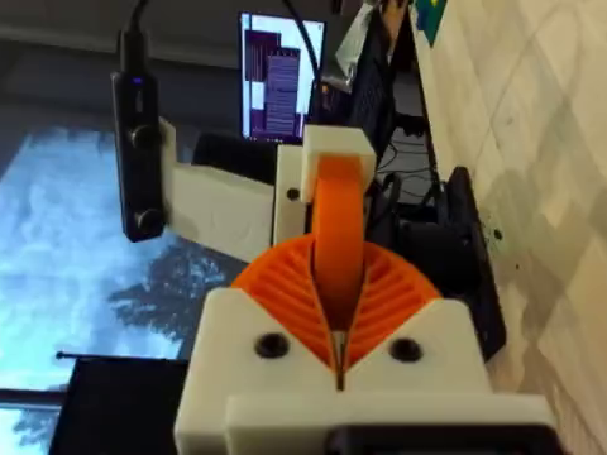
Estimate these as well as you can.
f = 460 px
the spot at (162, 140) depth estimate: 330 mm
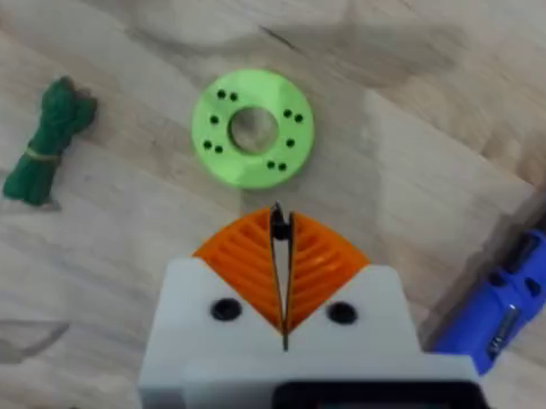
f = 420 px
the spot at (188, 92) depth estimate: 307 mm
